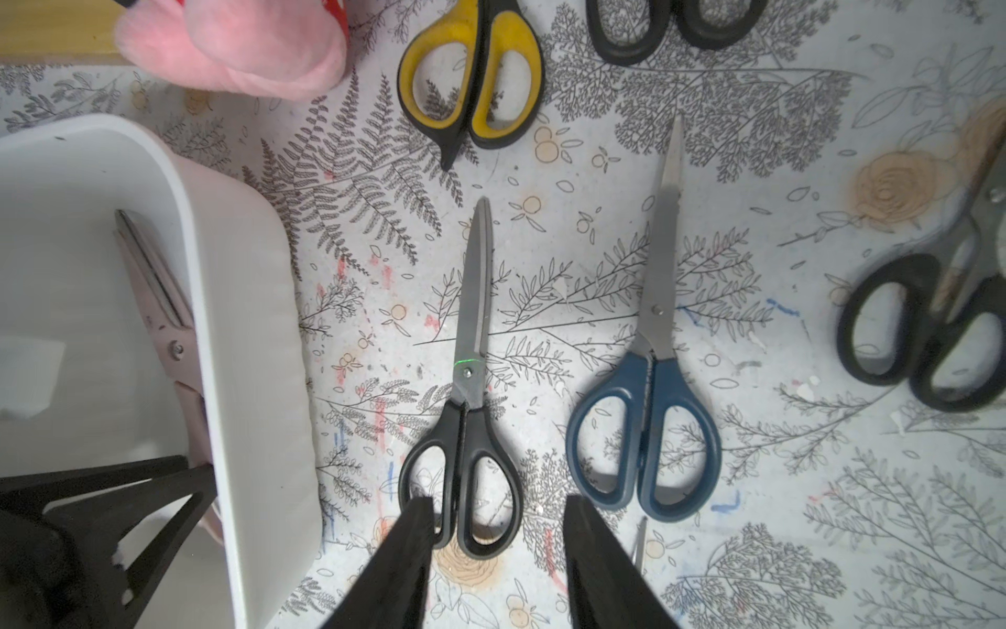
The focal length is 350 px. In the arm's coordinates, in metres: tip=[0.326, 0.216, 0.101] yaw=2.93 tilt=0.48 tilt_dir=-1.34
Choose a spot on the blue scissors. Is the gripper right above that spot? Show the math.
Blue scissors: pixel (647, 383)
Going straight down, the gripper lands at: (538, 414)
Error right in the picture ~ 0.051 m
Error up in the picture ~ 0.019 m
Picture right, in the arm's axes = (cos(yaw), sin(yaw)) = (cos(2.93), sin(2.93)) = (-0.978, 0.210)
Picture up, in the arm's axes = (-sin(yaw), cos(yaw)) = (-0.210, -0.978)
Move = error right * picture right + error up * picture up = 0.051 * (-0.978, 0.210) + 0.019 * (-0.210, -0.978) = (-0.054, -0.008) m
Target = tip + move = (0.326, 0.216) + (-0.054, -0.008) = (0.272, 0.208) m
Length of the move = sqrt((-0.054)**2 + (-0.008)**2) = 0.055 m
Lined up (within 0.02 m)? 0.055 >= 0.02, so no
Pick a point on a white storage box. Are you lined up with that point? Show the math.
White storage box: pixel (81, 166)
Going straight down, the gripper lands at: (538, 414)
Error right in the picture ~ -0.211 m
Error up in the picture ~ 0.112 m
Picture right, in the arm's axes = (cos(yaw), sin(yaw)) = (cos(2.93), sin(2.93)) = (-0.978, 0.210)
Picture up, in the arm's axes = (-sin(yaw), cos(yaw)) = (-0.210, -0.978)
Move = error right * picture right + error up * picture up = -0.211 * (-0.978, 0.210) + 0.112 * (-0.210, -0.978) = (0.183, -0.154) m
Target = tip + move = (0.326, 0.216) + (0.183, -0.154) = (0.509, 0.062) m
Length of the move = sqrt(0.183**2 + (-0.154)**2) = 0.239 m
Lined up (within 0.02 m)? 0.239 >= 0.02, so no
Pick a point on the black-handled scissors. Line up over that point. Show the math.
Black-handled scissors: pixel (707, 35)
Going straight down, the gripper lands at: (538, 414)
Error right in the picture ~ 0.069 m
Error up in the picture ~ 0.158 m
Picture right, in the arm's axes = (cos(yaw), sin(yaw)) = (cos(2.93), sin(2.93)) = (-0.978, 0.210)
Picture up, in the arm's axes = (-sin(yaw), cos(yaw)) = (-0.210, -0.978)
Move = error right * picture right + error up * picture up = 0.069 * (-0.978, 0.210) + 0.158 * (-0.210, -0.978) = (-0.101, -0.140) m
Target = tip + move = (0.326, 0.216) + (-0.101, -0.140) = (0.225, 0.076) m
Length of the move = sqrt((-0.101)**2 + (-0.140)**2) = 0.173 m
Lined up to begin with (within 0.02 m)? 0.173 >= 0.02, so no
